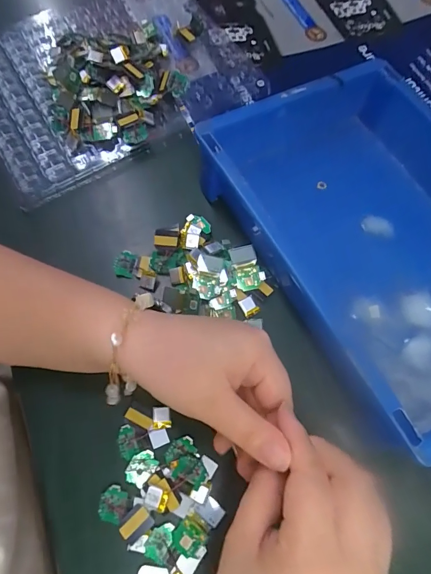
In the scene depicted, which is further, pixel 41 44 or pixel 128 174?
pixel 41 44

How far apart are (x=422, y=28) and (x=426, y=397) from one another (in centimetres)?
49.1

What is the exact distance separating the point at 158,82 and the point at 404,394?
393 mm

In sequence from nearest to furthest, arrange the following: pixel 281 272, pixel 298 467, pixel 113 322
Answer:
pixel 298 467 < pixel 113 322 < pixel 281 272

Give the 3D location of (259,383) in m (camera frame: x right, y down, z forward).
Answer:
(0.026, 0.058, 0.226)

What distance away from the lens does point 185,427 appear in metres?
0.29

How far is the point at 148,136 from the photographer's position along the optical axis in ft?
1.29

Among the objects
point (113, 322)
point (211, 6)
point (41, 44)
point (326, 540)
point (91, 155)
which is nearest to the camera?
point (326, 540)

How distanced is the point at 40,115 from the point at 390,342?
0.42m

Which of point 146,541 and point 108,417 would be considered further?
point 108,417

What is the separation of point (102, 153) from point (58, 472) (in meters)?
0.30

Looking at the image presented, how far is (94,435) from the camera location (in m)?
0.29

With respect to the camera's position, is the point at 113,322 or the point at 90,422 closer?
the point at 113,322

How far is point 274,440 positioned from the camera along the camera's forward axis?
0.20m

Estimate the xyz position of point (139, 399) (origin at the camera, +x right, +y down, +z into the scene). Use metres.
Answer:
(-0.060, 0.089, 0.299)

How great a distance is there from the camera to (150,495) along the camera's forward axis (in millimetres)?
270

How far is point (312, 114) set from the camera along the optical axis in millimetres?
365

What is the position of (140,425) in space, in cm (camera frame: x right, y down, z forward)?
(-5.9, 10.9, 29.5)

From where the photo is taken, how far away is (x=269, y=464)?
19.8 cm

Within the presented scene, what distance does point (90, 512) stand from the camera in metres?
0.28

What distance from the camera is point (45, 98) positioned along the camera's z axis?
1.390 feet

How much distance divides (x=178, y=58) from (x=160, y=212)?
0.698 feet

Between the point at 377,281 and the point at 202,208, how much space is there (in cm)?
17.7
